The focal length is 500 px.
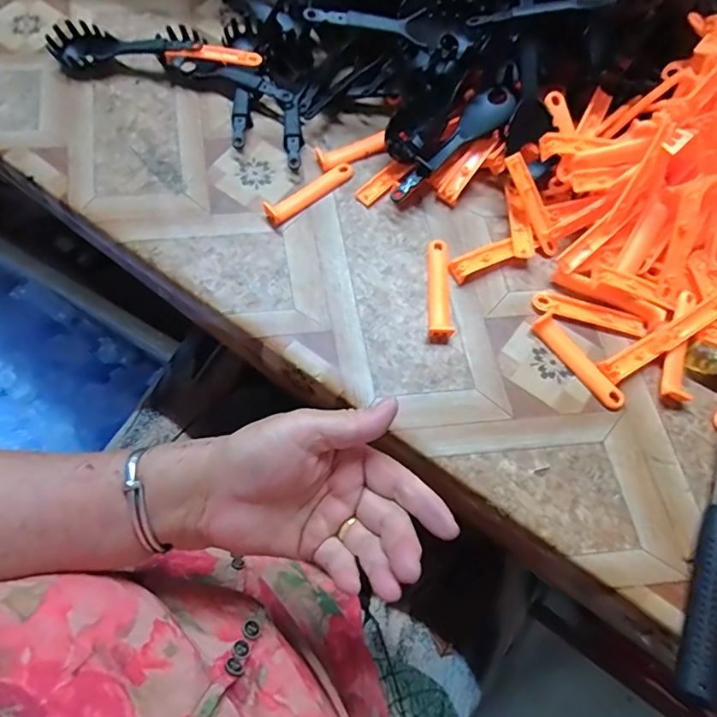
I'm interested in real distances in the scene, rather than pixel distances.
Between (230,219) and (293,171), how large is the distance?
0.061 m

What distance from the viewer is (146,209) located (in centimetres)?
37.5

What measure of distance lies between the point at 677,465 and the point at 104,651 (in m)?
0.340

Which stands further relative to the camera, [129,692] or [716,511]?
[716,511]

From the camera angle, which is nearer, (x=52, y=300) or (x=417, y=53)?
(x=417, y=53)

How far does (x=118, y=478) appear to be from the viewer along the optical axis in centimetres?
27.2

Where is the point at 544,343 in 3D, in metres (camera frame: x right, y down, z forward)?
(0.127, -0.010, 0.339)

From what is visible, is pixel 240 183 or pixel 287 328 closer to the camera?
pixel 287 328

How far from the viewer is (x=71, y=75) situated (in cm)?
40.3

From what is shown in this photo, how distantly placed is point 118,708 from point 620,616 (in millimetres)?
281

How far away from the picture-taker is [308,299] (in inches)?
13.82

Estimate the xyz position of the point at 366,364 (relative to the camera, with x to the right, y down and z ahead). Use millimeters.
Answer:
(5, 4, 334)

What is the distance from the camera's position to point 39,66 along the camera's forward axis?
0.407 m

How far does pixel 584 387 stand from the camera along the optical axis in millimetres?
331

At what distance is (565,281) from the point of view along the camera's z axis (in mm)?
346

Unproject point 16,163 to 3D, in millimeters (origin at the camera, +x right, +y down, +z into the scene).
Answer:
(-267, -152, 388)

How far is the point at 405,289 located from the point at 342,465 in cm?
13.6

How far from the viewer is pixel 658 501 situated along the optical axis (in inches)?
12.08

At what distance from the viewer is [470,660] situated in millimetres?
420

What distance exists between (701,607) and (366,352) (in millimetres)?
240

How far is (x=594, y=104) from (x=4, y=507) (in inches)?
17.75

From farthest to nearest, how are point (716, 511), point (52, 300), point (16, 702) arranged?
1. point (52, 300)
2. point (716, 511)
3. point (16, 702)

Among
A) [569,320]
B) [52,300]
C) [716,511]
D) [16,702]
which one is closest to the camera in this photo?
[16,702]
